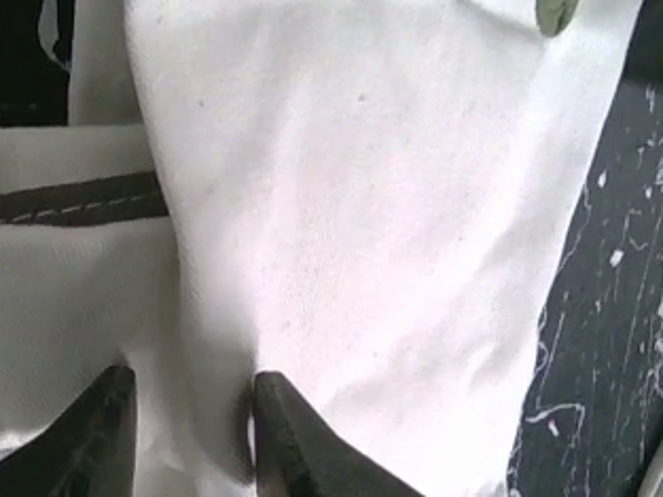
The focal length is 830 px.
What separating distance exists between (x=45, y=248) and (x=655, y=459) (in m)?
0.328

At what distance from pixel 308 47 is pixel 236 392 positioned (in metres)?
0.059

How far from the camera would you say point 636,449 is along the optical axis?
0.368 m

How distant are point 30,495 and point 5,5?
8.3cm

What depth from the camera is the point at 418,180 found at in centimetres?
17.1

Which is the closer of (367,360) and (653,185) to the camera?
(367,360)

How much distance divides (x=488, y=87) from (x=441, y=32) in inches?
0.83

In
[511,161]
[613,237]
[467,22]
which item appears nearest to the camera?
[467,22]

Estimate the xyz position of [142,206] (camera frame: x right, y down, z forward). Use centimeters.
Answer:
(-3.1, -0.7, 13.6)

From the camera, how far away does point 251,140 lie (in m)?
0.130

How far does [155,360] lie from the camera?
141mm

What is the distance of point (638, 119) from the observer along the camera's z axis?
27.3cm

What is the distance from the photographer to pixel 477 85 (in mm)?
174

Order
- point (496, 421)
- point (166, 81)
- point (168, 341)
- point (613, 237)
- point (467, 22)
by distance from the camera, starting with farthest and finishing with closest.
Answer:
point (613, 237) → point (496, 421) → point (467, 22) → point (168, 341) → point (166, 81)

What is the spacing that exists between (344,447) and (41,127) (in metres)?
0.071

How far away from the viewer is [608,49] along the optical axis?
0.200 m

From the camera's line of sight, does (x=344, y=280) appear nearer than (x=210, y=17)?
No

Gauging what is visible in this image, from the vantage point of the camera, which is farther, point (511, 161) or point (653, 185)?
point (653, 185)

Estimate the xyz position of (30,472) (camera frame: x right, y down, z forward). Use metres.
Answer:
(-0.034, 0.026, 0.090)

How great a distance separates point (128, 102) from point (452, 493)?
15.0cm

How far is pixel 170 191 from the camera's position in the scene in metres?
0.121

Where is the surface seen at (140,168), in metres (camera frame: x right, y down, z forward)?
(-0.032, -0.014, 0.138)

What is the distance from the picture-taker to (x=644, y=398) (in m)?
0.353
